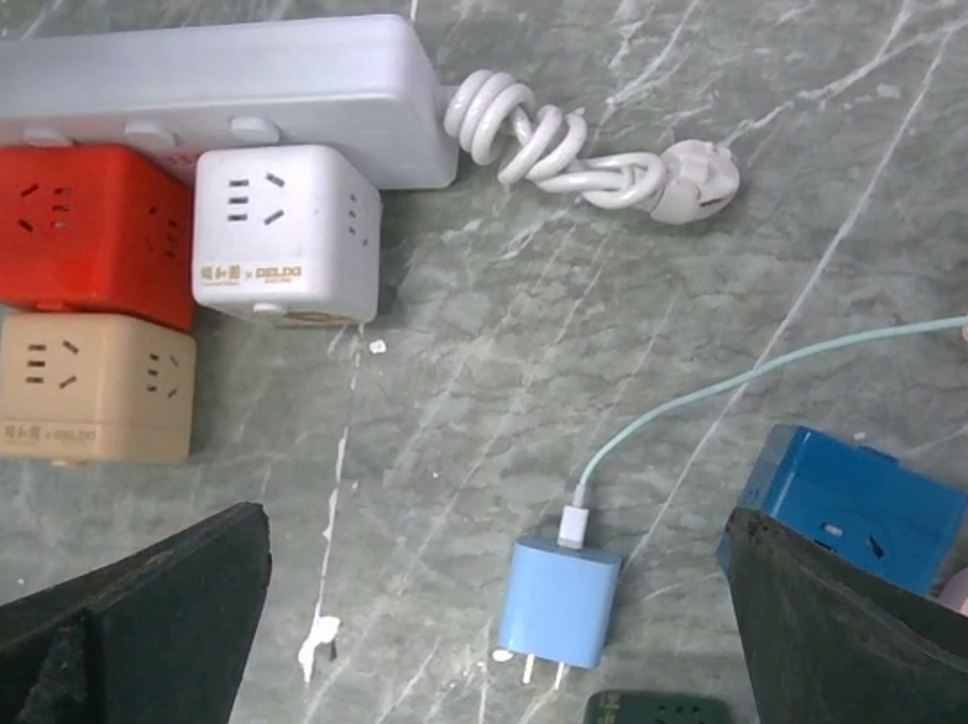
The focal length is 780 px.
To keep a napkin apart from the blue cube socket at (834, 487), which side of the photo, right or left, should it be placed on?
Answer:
Left
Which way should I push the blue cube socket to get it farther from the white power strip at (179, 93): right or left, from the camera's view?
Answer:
Right
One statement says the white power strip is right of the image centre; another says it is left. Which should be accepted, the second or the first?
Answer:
The second
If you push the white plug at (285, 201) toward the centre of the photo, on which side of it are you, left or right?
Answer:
Left
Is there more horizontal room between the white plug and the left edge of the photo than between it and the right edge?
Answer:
No
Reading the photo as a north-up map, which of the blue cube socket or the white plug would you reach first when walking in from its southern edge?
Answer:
The blue cube socket
